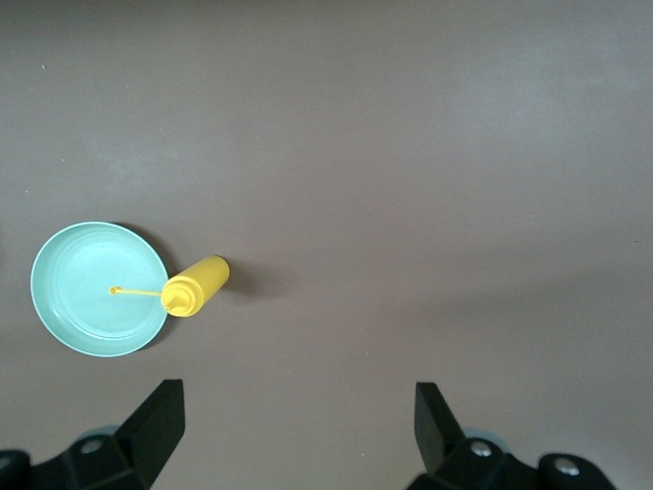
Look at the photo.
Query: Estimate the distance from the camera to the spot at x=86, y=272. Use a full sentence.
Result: In this image, the depth of the spot at x=86, y=272 is roughly 57.4 cm.
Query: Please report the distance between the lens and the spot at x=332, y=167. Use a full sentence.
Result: The depth of the spot at x=332, y=167 is 55.4 cm.
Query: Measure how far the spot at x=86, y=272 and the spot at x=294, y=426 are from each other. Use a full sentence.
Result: Measured in 3D, the distance from the spot at x=86, y=272 to the spot at x=294, y=426 is 38.9 cm.
